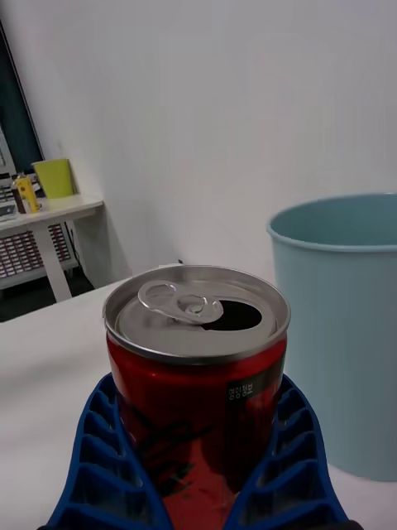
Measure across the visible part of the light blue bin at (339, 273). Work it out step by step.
Physical size: about 25.7 cm
Opposite edges: (332, 199), (332, 463)
Size in pixels = 463 - 199 = 264 px
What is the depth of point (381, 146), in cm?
32.9
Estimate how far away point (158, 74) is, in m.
0.688
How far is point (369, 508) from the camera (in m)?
0.264
